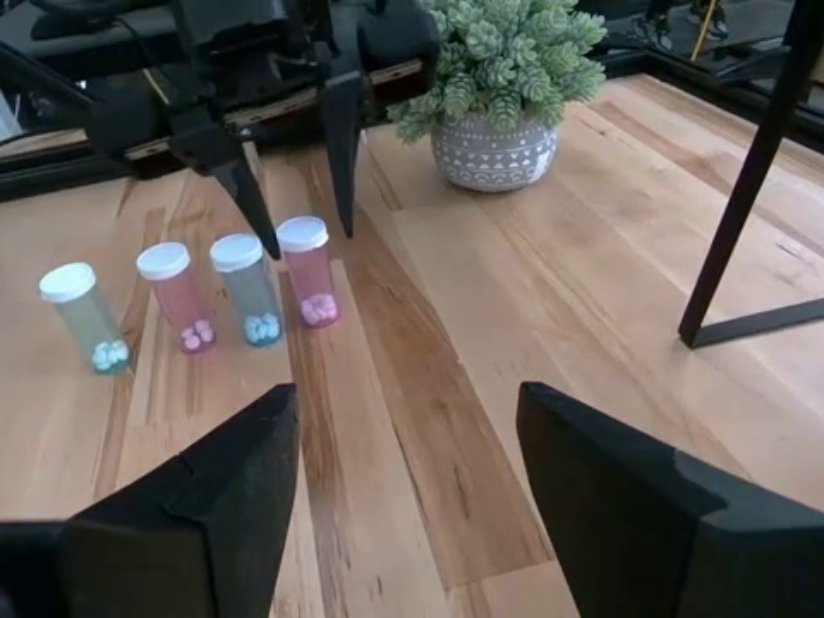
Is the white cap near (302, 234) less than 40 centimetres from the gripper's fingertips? yes
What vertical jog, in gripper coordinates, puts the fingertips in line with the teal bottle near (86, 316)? For the arm to point straight at the teal bottle near (86, 316), its up/down shift in the tool frame is 5.2 centimetres down.
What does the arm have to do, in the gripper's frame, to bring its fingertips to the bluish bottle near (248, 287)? It's 7.3 centimetres to the left, 3.7 centimetres down and 18.5 centimetres forward in the gripper's frame.
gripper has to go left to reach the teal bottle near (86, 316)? yes
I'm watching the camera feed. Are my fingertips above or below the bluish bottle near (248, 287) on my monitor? The fingertips appear below the bluish bottle near (248, 287) in the picture.
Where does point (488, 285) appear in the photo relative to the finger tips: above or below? In the photo, point (488, 285) is above the finger tips.
